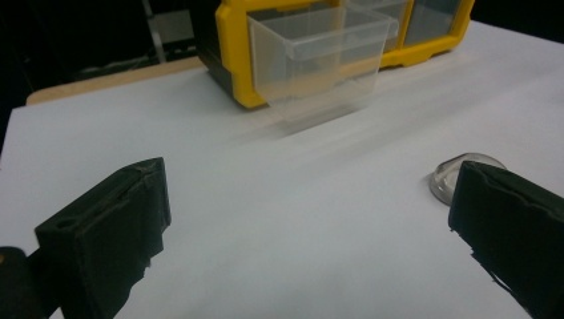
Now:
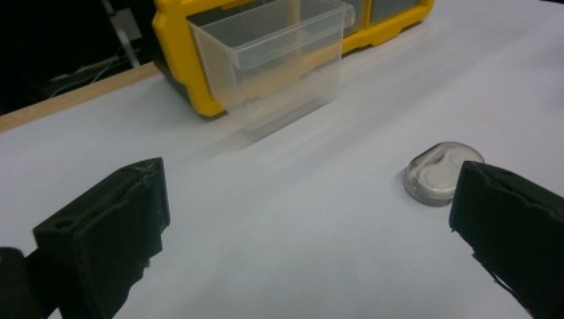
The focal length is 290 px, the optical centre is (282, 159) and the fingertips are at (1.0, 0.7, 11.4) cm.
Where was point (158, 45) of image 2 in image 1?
[215, 35]
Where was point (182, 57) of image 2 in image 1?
[236, 48]
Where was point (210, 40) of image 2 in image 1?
[267, 33]
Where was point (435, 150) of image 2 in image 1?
[462, 159]
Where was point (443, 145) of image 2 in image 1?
[469, 155]
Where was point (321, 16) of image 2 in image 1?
[368, 25]
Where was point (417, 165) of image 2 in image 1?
[444, 170]
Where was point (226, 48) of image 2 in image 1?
[283, 40]
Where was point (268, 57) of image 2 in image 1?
[320, 53]
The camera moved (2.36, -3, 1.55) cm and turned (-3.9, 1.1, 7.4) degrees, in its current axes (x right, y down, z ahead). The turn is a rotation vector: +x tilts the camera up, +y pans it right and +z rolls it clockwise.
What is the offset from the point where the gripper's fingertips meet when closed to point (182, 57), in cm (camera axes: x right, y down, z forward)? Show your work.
In image 1: (236, 48)
Lens distortion: small
With the camera's turn undone = (236, 48) rotated by (3.9, -1.1, -7.4) degrees = (213, 32)
Parallax in x = 213 - 182 = 31 px
Pixels from centre = 213 - 282 = -69 px
Depth = (focal length * move right - pixels from centre * move ahead) / parallax = (290 * 2.36 - (-69) * 1.55) / 31 = (684.4 - (-106.95)) / 31 = 791.35 / 31 = 25.5 cm
Right of the camera = (x - centre x) * depth / focal length = (182 - 282) * 25.5 / 290 = -8.8 cm
Down from the camera = (y - centre y) * depth / focal length = (57 - 159) * 25.5 / 290 = -9.0 cm
From the fingertips = (right, down, depth) - fingertips = (-8.8, -9.0, 25.5) - (1.0, 0.7, 11.4) = (-9.8, -9.7, 14.1) cm
If I closed now, would that point be between the fingertips? no
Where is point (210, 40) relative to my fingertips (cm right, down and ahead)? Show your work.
In image 1: (267, 33)
Lens distortion: small
With the camera's turn undone = (267, 33) rotated by (3.9, -1.1, -7.4) degrees = (243, 12)
Parallax in x = 243 - 210 = 33 px
Pixels from centre = 243 - 282 = -39 px
Depth = (focal length * move right - pixels from centre * move ahead) / parallax = (290 * 2.36 - (-39) * 1.55) / 33 = (684.4 - (-60.45)) / 33 = 744.85 / 33 = 22.6 cm
Right of the camera = (x - centre x) * depth / focal length = (210 - 282) * 22.6 / 290 = -5.6 cm
Down from the camera = (y - centre y) * depth / focal length = (40 - 159) * 22.6 / 290 = -9.3 cm
From the fingertips = (right, down, depth) - fingertips = (-5.6, -9.3, 22.6) - (1.0, 0.7, 11.4) = (-6.6, -10.0, 11.2) cm
If I closed now, would that point be between the fingertips? no
